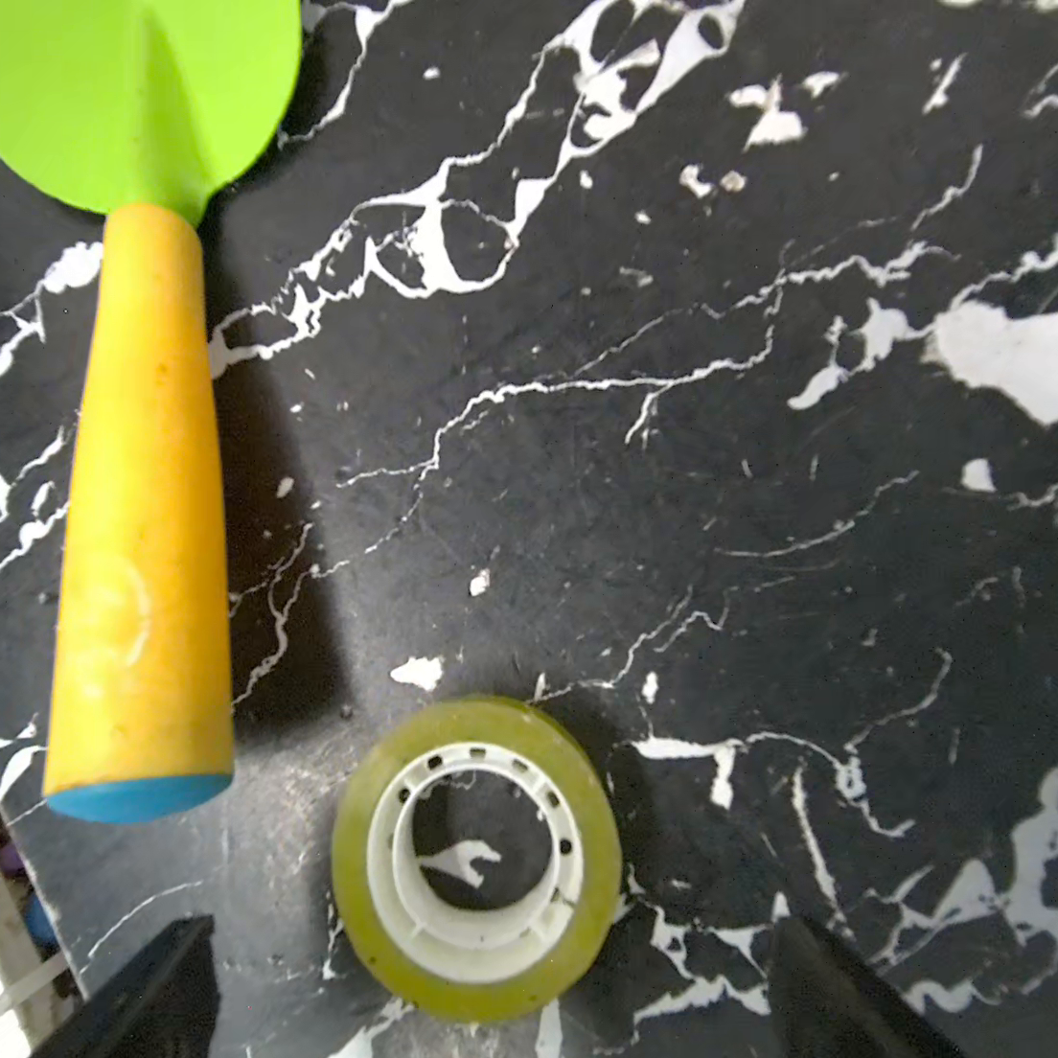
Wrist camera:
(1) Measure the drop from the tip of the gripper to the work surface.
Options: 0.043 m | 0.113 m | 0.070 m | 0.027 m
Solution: 0.027 m
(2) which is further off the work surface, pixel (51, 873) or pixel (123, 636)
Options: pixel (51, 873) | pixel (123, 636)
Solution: pixel (123, 636)
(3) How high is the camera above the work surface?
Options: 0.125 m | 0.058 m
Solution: 0.125 m
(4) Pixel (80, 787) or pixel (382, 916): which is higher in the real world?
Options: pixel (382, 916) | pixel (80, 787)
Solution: pixel (80, 787)
